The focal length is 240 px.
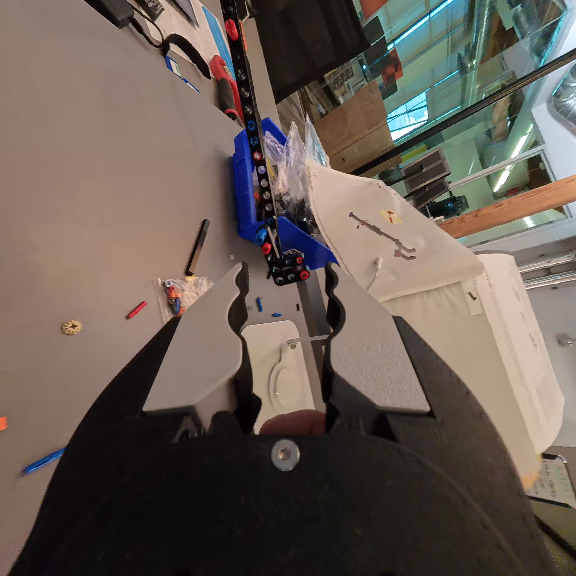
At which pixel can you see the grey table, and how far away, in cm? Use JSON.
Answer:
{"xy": [93, 156], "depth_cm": 26.9}

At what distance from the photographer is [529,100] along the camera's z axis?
2.985m

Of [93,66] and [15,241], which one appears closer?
[15,241]

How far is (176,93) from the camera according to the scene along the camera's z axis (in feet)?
1.329

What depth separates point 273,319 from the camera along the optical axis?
45.5cm

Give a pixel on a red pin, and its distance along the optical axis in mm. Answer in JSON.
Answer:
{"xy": [136, 310], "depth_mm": 255}

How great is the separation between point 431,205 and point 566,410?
360.7cm

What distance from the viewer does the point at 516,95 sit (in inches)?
133.16

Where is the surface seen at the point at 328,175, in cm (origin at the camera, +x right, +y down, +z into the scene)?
(7.2, -19.8, 42.6)

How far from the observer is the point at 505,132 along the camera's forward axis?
12.058ft

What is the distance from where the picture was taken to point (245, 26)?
78.5 cm

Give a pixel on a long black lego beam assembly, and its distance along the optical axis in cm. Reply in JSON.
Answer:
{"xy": [260, 162], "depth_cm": 13.1}

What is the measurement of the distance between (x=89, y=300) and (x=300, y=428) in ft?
0.738

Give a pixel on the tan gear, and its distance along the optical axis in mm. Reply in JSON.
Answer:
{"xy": [71, 327], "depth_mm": 212}

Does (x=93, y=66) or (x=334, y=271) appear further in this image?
(x=93, y=66)

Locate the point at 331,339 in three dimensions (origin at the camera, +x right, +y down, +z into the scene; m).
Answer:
(0.015, 0.018, 0.084)

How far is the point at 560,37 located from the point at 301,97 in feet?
8.807

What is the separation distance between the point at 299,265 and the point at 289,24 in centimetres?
120.1

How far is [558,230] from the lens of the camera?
286.2cm

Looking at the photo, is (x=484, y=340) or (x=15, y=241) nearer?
(x=15, y=241)

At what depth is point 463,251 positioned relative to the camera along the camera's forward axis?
0.348 m
